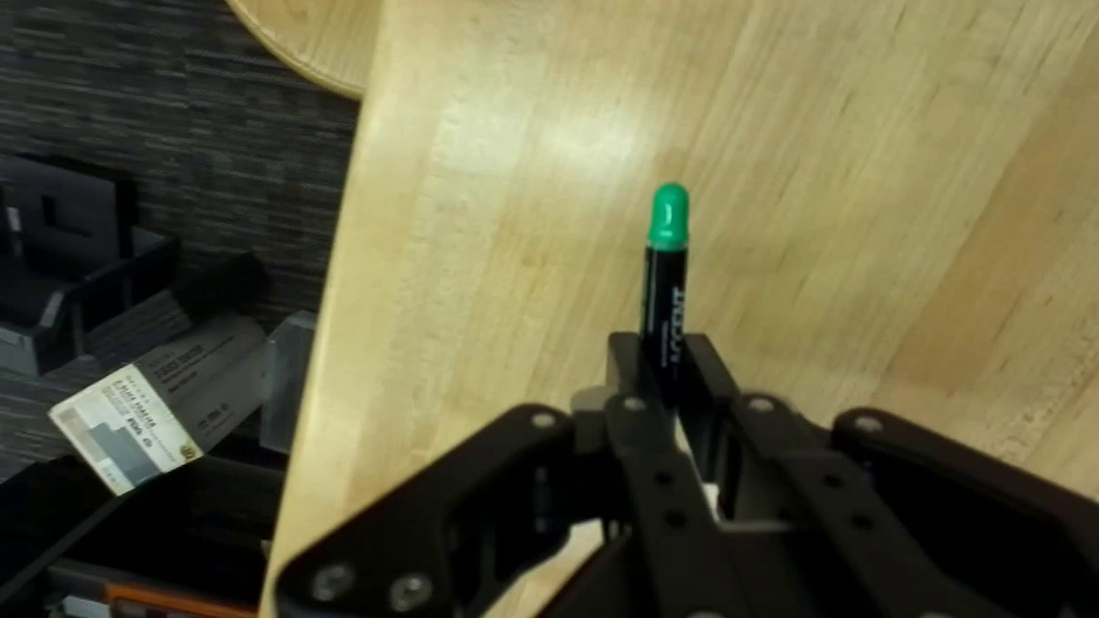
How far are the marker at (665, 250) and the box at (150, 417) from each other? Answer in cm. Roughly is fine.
about 123 centimeters
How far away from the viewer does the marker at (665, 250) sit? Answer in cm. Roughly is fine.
about 16 centimeters
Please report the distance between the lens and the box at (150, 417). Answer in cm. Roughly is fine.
about 111 centimeters
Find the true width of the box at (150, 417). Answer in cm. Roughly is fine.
about 20 centimeters
